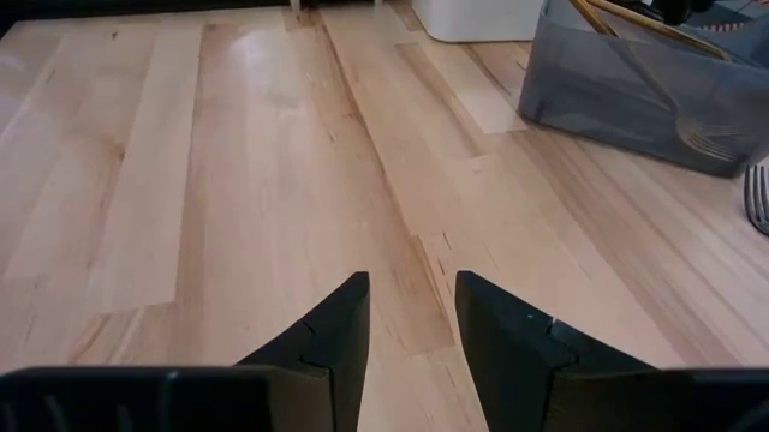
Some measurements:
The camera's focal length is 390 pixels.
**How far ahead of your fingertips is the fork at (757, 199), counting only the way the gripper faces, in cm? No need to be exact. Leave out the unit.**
17

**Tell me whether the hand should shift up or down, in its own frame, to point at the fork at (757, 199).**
down

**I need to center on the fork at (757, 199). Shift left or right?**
right

